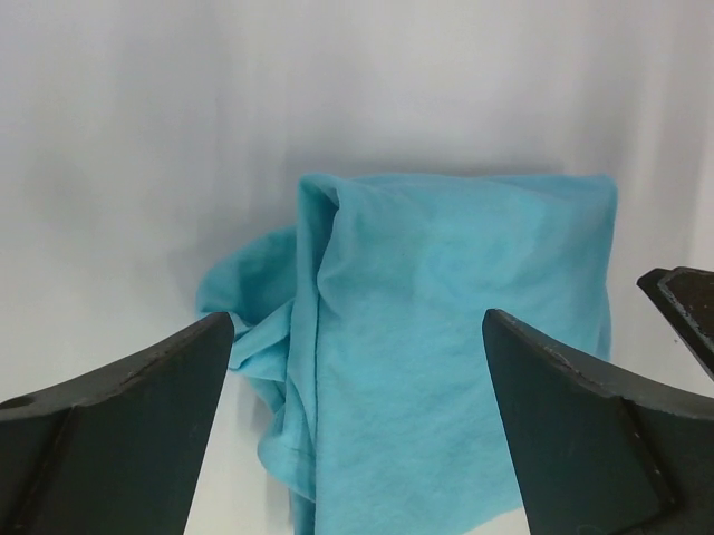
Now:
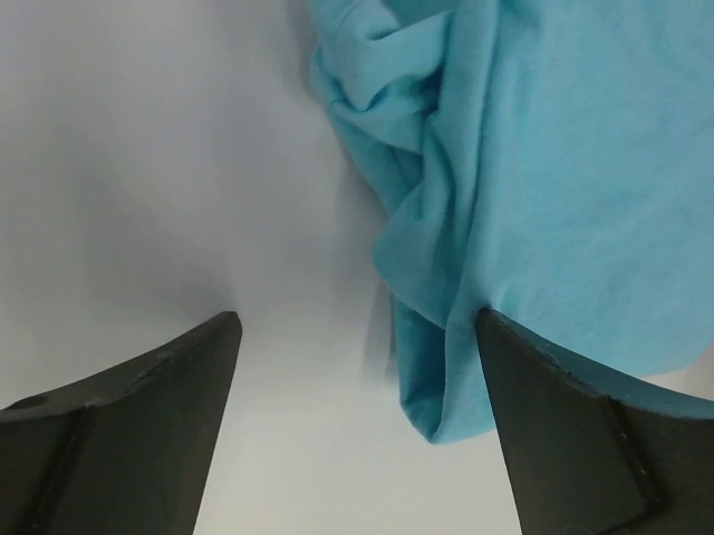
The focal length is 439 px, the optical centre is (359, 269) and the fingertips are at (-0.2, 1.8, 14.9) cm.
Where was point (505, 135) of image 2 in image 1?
[333, 377]
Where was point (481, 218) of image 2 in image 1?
[322, 430]
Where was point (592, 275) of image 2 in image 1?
[433, 449]
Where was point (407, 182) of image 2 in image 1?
[283, 397]
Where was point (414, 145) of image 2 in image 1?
[280, 377]
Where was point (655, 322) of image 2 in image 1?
[499, 477]
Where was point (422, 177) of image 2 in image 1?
[285, 401]
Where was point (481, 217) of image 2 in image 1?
[322, 430]
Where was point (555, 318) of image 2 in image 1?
[402, 486]
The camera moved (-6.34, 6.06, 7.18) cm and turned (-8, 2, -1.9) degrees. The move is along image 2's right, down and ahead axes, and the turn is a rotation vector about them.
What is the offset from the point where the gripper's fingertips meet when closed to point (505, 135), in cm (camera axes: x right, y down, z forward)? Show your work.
In image 1: (333, 377)
Lens distortion: small
With the camera's turn undone = (333, 377) rotated by (8, -2, 1.9) degrees = (316, 313)
Parallax in x = 316 − 505 = -189 px
Pixels from centre = 316 − 359 = -43 px
Depth = (focal length × move right − pixels from centre × move ahead) ÷ parallax = (439 × (-6.34) − (-43) × 7.18) ÷ (-189) = (-2783.26 − (-308.74)) ÷ (-189) = -2474.52 ÷ (-189) = 13.1 cm
Right of the camera = (x − centre x) × depth ÷ focal length = (505 − 359) × 13.1 ÷ 439 = 4.4 cm
Down from the camera = (y − centre y) × depth ÷ focal length = (135 − 269) × 13.1 ÷ 439 = -4.0 cm
Offset = (right, down, depth) − fingertips = (4.4, -4.0, 13.1) − (-0.2, 1.8, 14.9) = (4.6, -5.8, -1.8) cm
Between the fingers? no
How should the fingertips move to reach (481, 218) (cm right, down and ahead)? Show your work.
In image 1: (322, 430)
Lens distortion: small
With the camera's turn undone = (322, 430) rotated by (8, -2, 1.9) degrees = (304, 362)
Parallax in x = 304 − 481 = -177 px
Pixels from centre = 304 − 359 = -55 px
Depth = (focal length × move right − pixels from centre × move ahead) ÷ parallax = (439 × (-6.34) − (-55) × 7.18) ÷ (-177) = (-2783.26 − (-394.9)) ÷ (-177) = -2388.36 ÷ (-177) = 13.5 cm
Right of the camera = (x − centre x) × depth ÷ focal length = (481 − 359) × 13.5 ÷ 439 = 3.8 cm
Down from the camera = (y − centre y) × depth ÷ focal length = (218 − 269) × 13.5 ÷ 439 = -1.6 cm
Offset = (right, down, depth) − fingertips = (3.8, -1.6, 13.5) − (-0.2, 1.8, 14.9) = (4.0, -3.4, -1.4) cm
Between the fingers? no
